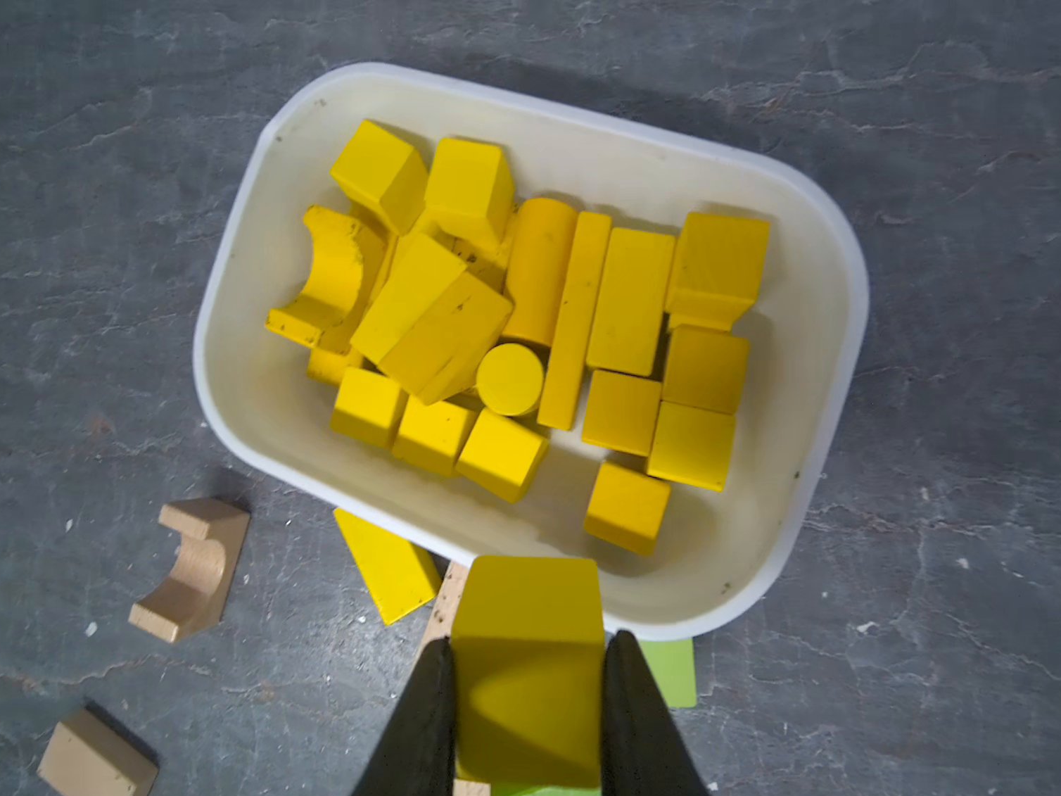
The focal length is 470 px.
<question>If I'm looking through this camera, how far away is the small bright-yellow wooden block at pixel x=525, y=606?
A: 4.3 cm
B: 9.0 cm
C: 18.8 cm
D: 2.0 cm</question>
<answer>B</answer>
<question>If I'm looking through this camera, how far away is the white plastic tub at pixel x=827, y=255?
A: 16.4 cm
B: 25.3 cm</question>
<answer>A</answer>
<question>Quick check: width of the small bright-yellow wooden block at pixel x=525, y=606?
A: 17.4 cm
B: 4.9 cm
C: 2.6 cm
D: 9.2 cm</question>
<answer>C</answer>
